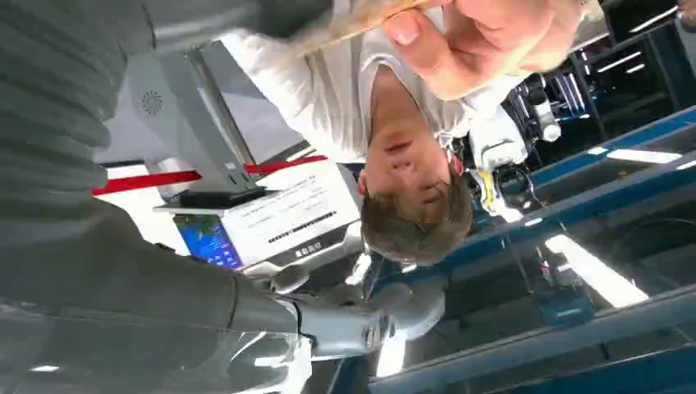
(1) camera to the spot at (x=485, y=146) distance pls
Use a full sentence.
Solution: From the viewpoint of this photo, the spot at (x=485, y=146) is 6.6 feet away.
(2) Given the spot at (x=506, y=169) and the spot at (x=176, y=116), return the one closer to the camera. Use a full sentence.
Solution: The spot at (x=506, y=169) and the spot at (x=176, y=116) differ in depth, and the closer of them is the spot at (x=176, y=116).
(3) What is the depth value of the spot at (x=192, y=106)? Use a full sentence.
Solution: The z-distance from the camera to the spot at (x=192, y=106) is 4.8 feet.
(4) What's the straight distance from the spot at (x=147, y=184) over to the spot at (x=506, y=169)? Use a full sentence.
Solution: The 3D distance between the spot at (x=147, y=184) and the spot at (x=506, y=169) comes to 6.0 feet.
(5) how far the spot at (x=485, y=146) from the spot at (x=176, y=116)
Use a full sentence.
Solution: The estimated distance from the spot at (x=176, y=116) to the spot at (x=485, y=146) is 5.2 feet.
(6) The spot at (x=217, y=139) closer than the spot at (x=147, y=184)?
Solution: no
(7) How far is the spot at (x=191, y=119) from me, looking through this camera? Use a full sentence.
Solution: As far as I can tell, the spot at (x=191, y=119) is 4.7 feet from the camera.
